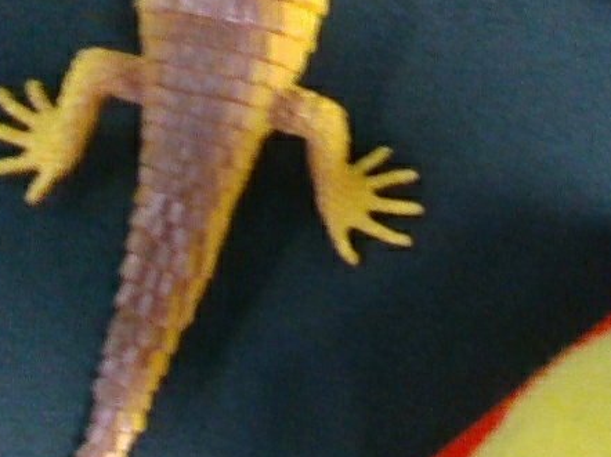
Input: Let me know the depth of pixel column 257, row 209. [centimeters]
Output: 20.1 cm
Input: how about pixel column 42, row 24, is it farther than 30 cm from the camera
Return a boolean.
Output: False
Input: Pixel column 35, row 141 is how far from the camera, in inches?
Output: 7.8 in
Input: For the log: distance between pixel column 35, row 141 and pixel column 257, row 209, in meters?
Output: 0.053 m
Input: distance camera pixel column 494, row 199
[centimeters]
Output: 19.7 cm
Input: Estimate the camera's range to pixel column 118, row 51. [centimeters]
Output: 20.4 cm
